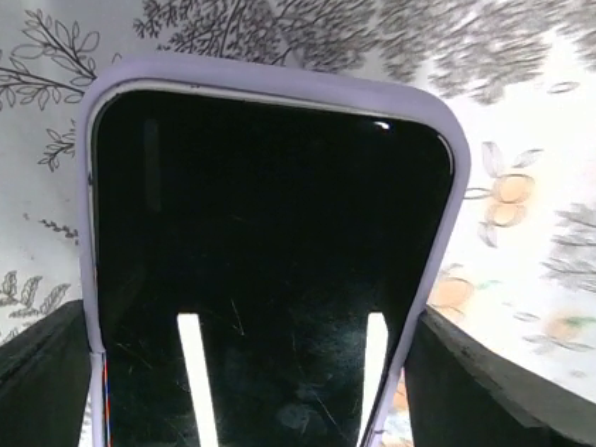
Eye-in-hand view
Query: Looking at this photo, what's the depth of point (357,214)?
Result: 11.7 centimeters
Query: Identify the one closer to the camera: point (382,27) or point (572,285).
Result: point (382,27)
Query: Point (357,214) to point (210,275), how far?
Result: 3.2 centimeters
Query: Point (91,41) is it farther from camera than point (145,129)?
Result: yes
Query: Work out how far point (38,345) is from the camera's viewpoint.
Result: 10.6 centimeters
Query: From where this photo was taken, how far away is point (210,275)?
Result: 12.3 centimeters
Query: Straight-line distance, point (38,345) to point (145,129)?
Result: 4.3 centimeters
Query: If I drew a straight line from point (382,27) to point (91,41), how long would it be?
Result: 6.6 centimeters
